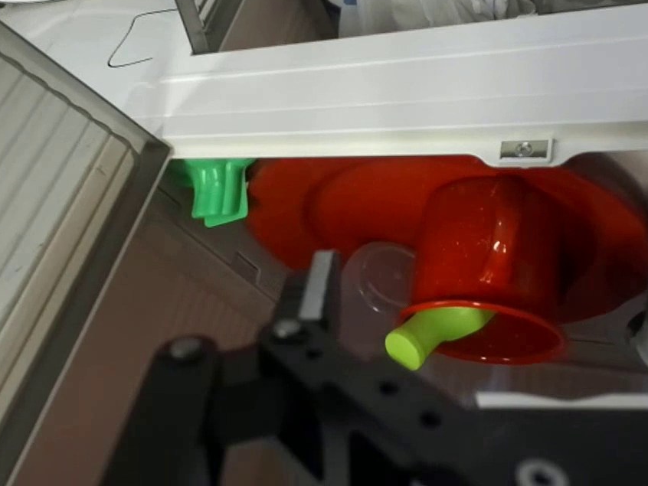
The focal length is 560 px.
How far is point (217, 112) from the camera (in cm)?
29.3
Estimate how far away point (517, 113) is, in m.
0.226
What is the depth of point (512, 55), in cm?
24.2
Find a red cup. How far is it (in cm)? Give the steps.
Location: (489, 246)
Edge pixels: (415, 270), (558, 270)
Apparent size = 558 - 415 = 143 px
Actual size ≈ 7.5 cm
Depth = focal length · actual size / apparent size = 560 · 7.5 / 143 = 29.4 cm
